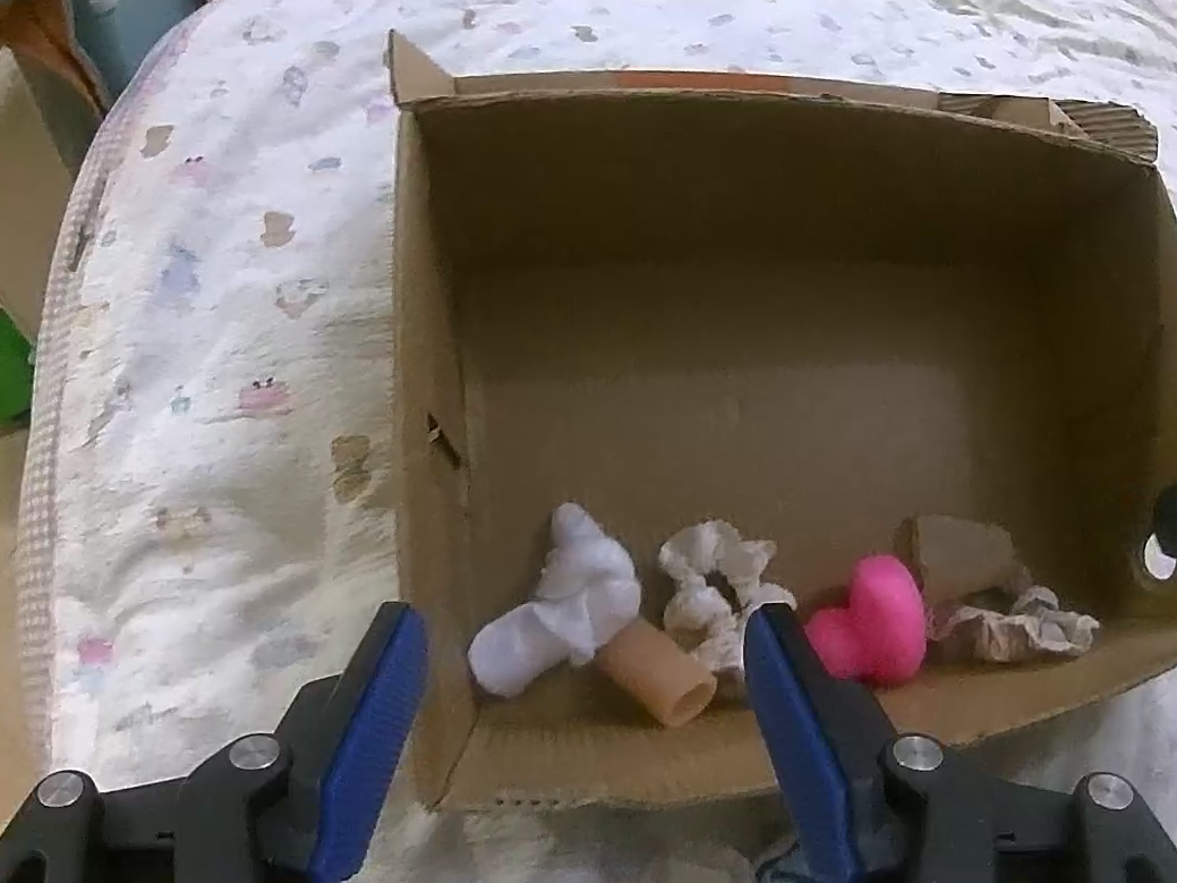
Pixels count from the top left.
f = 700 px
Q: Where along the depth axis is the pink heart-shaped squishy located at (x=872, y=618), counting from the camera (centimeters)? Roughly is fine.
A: 22
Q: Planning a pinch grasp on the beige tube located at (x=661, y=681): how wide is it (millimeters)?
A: 23
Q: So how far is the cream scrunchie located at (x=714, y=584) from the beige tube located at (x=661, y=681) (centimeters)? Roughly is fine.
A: 4
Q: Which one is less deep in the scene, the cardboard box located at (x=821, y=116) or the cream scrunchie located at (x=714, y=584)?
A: cardboard box
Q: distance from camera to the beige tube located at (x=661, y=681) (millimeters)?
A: 209
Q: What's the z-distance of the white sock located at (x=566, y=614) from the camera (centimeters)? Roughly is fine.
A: 22
